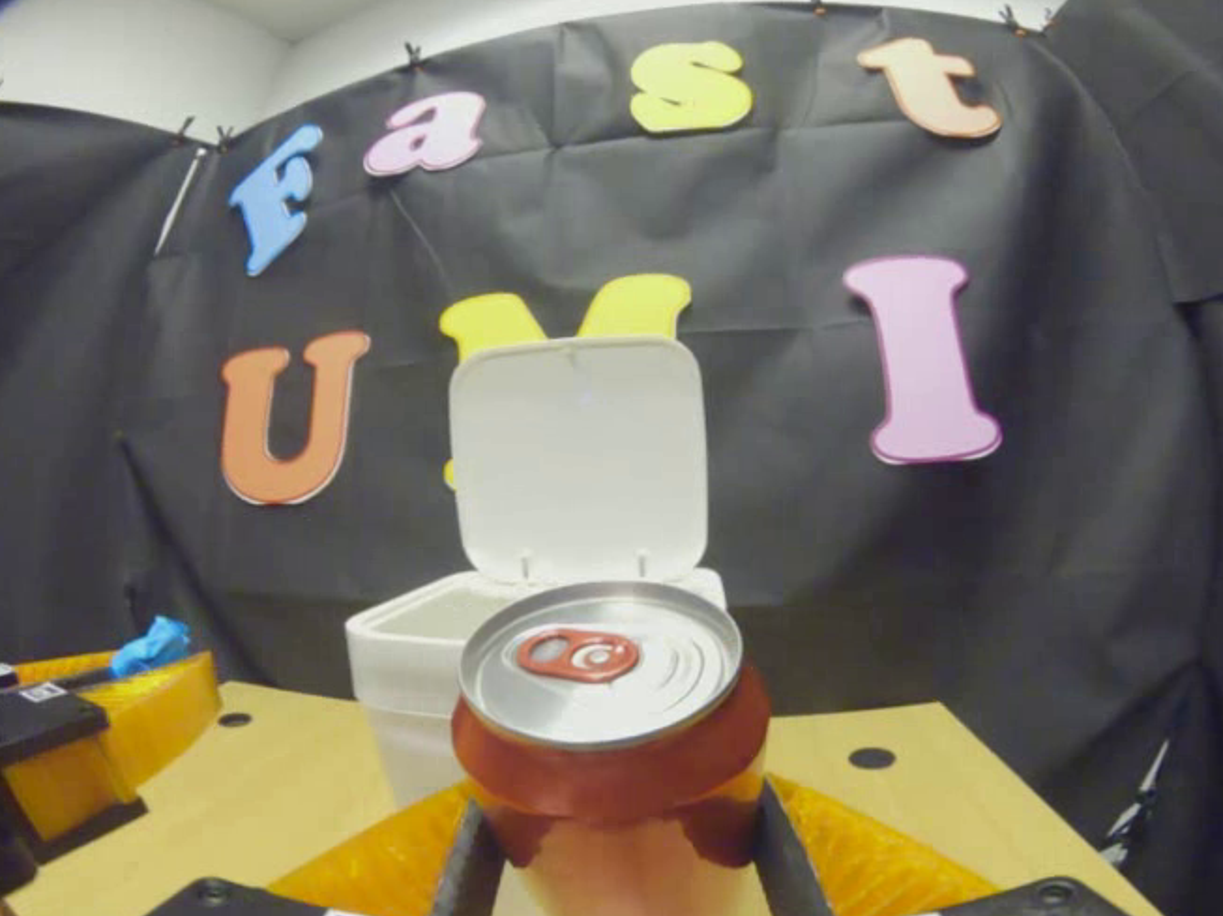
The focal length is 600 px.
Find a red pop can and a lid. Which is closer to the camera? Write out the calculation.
Red pop can: pixel (611, 695), depth ~ 9.6 cm
Lid: pixel (579, 424), depth ~ 43.3 cm
Comparison: 9.6 < 43.3
Answer: red pop can
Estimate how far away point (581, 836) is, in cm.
9.0
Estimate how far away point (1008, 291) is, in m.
0.612
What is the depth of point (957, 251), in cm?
62.8
